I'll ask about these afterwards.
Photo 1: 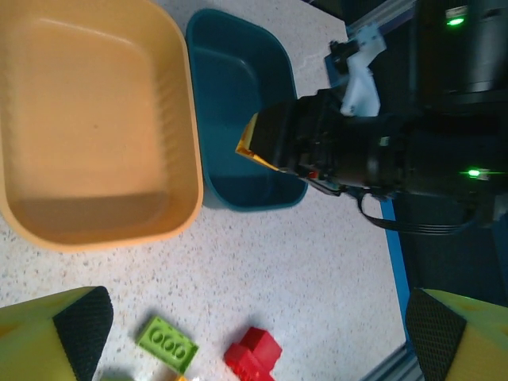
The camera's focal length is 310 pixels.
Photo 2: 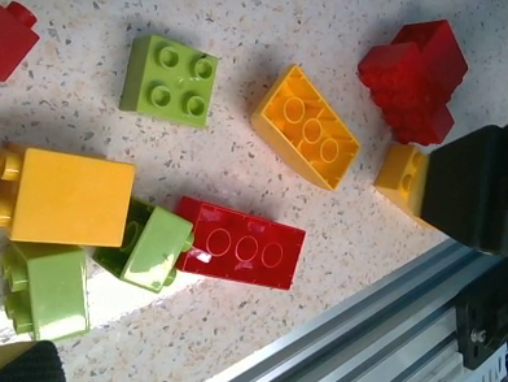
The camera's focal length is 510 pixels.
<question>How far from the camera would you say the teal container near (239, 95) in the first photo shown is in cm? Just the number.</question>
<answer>45.0</answer>
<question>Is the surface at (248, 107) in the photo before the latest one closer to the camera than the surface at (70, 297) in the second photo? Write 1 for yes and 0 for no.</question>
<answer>0</answer>
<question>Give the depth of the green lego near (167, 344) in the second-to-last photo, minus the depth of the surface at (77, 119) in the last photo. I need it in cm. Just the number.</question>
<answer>11.1</answer>
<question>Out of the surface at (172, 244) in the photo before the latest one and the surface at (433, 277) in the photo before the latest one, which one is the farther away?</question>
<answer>surface at (433, 277) in the photo before the latest one</answer>
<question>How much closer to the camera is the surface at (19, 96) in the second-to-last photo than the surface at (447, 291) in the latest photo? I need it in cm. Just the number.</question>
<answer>10.8</answer>
